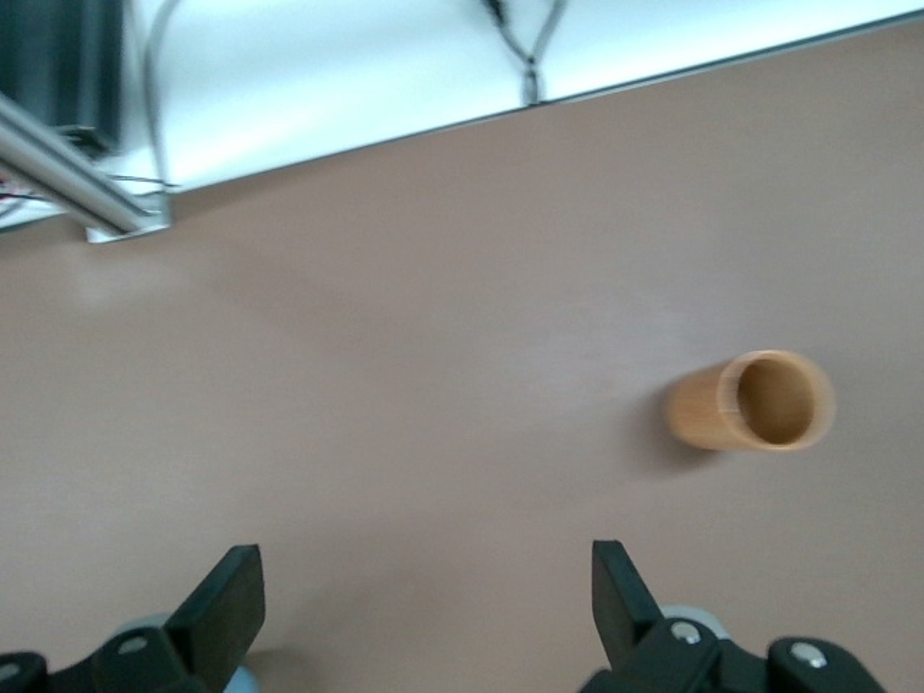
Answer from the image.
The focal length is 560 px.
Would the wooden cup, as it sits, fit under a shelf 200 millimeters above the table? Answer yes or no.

yes

